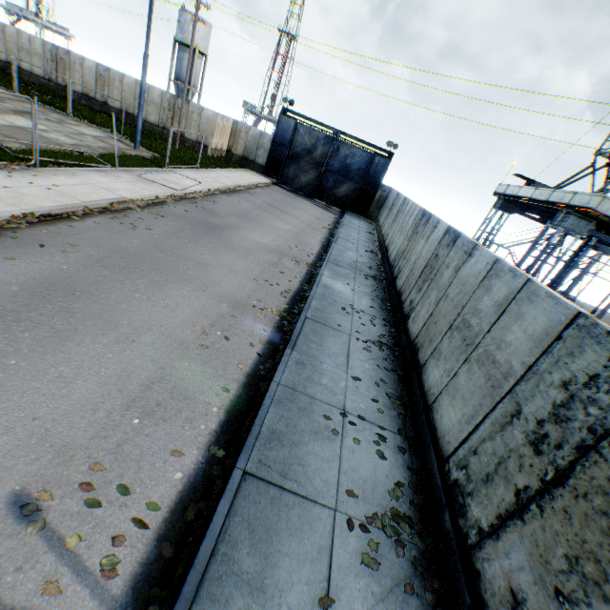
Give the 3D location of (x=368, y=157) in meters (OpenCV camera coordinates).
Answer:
(5.88, -13.65, 28.28)

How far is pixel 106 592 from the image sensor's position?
287 centimetres

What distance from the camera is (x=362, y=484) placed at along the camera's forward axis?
459cm

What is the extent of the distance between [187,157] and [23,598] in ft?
80.7

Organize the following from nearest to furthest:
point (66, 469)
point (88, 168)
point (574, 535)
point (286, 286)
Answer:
point (574, 535)
point (66, 469)
point (286, 286)
point (88, 168)

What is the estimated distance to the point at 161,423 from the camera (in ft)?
14.7

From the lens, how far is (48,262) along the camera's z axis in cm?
675

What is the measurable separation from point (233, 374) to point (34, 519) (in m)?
3.19

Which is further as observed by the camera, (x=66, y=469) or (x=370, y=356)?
(x=370, y=356)

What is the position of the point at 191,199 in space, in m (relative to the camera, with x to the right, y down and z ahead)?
(-5.53, -5.11, 14.80)

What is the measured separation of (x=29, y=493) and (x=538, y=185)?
33758mm

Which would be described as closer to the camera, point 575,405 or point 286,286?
point 575,405

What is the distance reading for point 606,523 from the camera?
2.49 metres

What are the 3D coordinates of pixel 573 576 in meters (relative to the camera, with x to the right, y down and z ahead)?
(2.25, 2.28, 2.56)

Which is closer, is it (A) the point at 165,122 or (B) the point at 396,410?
(B) the point at 396,410

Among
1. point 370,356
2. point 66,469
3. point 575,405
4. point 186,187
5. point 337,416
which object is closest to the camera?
point 575,405

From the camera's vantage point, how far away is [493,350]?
475 centimetres

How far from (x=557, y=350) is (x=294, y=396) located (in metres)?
3.96

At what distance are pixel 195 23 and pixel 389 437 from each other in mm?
26860

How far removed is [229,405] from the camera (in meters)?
5.20

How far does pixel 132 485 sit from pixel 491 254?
6.97 metres

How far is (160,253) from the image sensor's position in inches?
355

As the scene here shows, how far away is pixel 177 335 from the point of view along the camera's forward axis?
6219 millimetres
